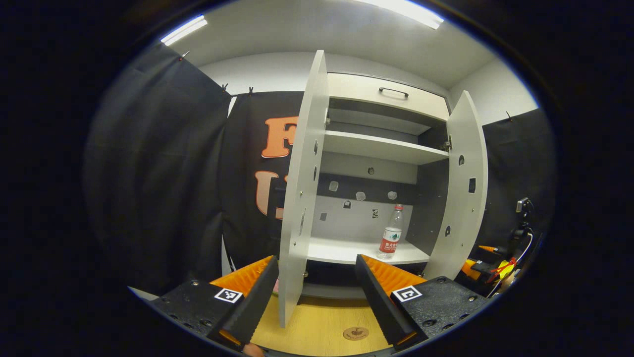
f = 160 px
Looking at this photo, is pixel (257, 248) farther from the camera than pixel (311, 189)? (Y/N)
Y.
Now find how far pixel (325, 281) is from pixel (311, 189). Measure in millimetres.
About 480 mm.
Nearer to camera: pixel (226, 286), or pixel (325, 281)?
Pixel (226, 286) is closest.
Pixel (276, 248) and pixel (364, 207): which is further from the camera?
Pixel (276, 248) is deeper.
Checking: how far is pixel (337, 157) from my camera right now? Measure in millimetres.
Maybe 741 mm.
